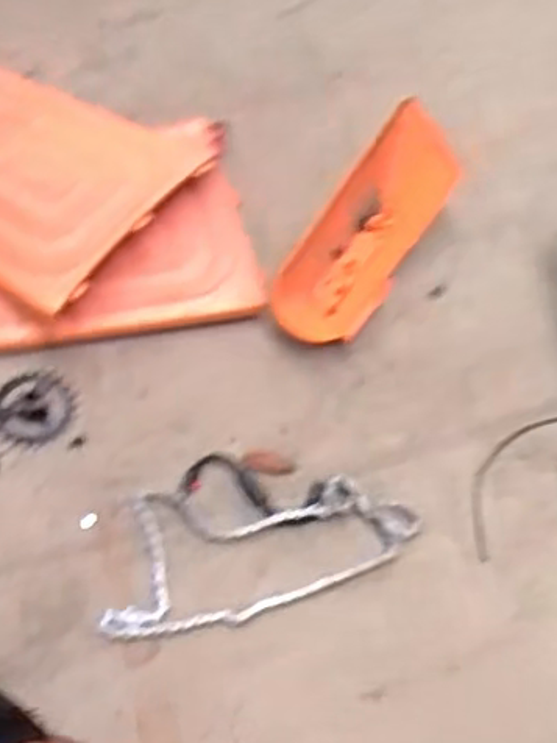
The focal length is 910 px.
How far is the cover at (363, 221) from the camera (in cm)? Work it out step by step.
Opposite edges: (442, 130), (291, 336)
Actual size ≈ 28.8 cm
Size in pixels = √((442 - 291)² + (336 - 130)²) = 255 px
Distance = focal length × actual size / size in pixels = 910 × 28.8 / 255 = 102.8 cm
